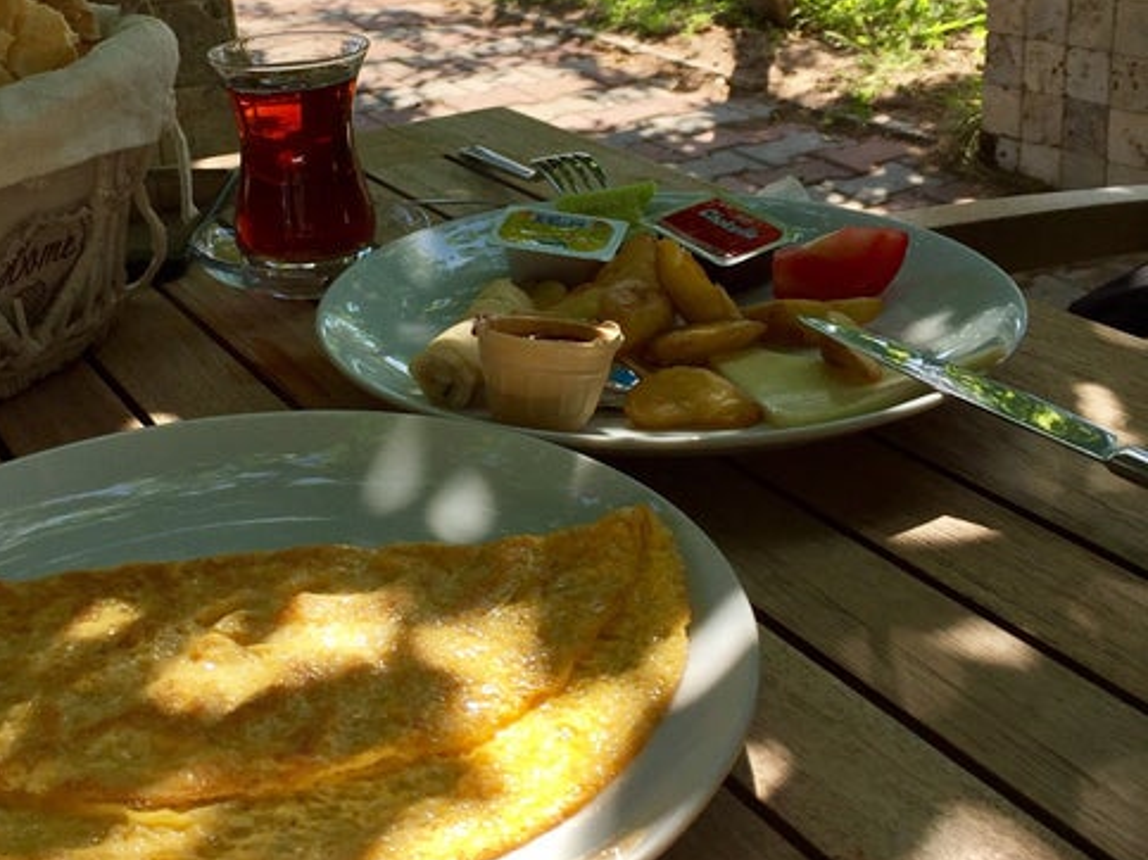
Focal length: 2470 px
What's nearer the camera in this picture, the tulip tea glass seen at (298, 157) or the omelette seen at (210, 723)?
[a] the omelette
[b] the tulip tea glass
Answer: a
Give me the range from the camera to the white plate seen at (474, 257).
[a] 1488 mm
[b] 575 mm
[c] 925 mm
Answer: c
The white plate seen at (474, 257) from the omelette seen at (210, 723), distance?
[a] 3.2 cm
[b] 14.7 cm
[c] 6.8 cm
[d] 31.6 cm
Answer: d
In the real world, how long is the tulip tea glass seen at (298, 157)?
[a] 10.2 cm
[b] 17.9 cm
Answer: a
